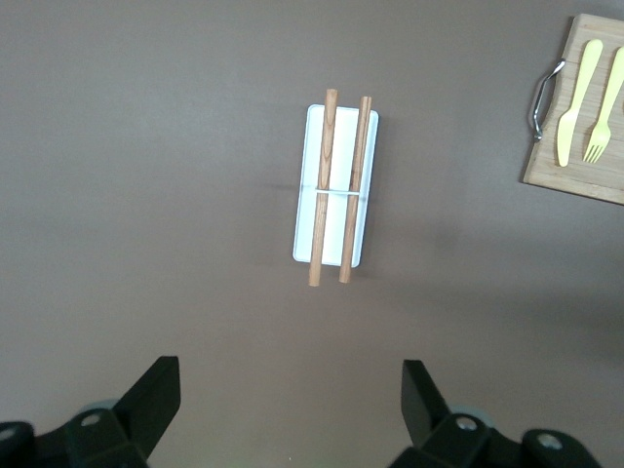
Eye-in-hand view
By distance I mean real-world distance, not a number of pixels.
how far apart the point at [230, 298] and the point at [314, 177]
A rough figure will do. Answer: 9 inches
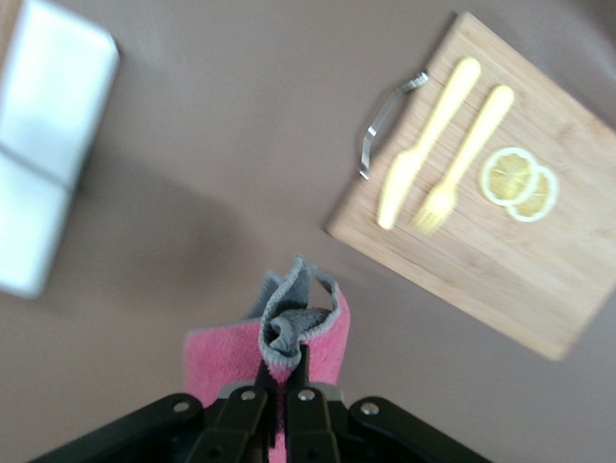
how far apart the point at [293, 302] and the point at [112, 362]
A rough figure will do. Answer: 12 inches
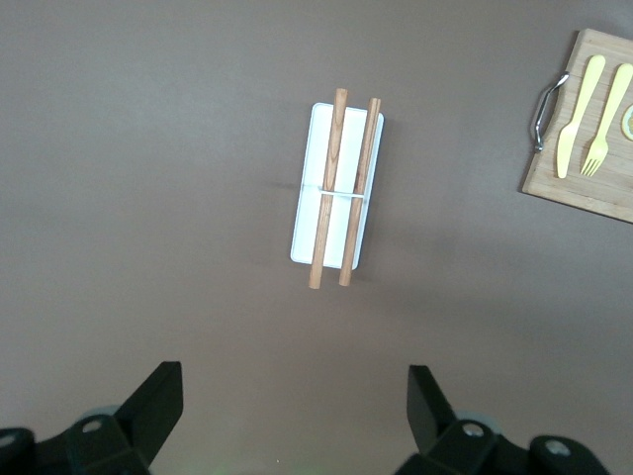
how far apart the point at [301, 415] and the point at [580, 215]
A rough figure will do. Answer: 22 inches
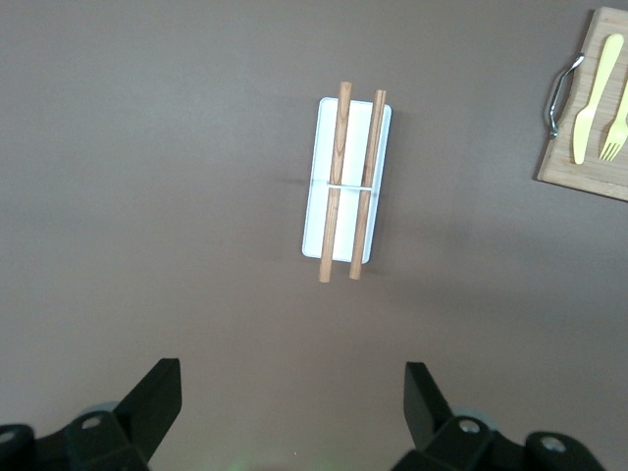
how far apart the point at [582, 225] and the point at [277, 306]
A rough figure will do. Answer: 19 inches
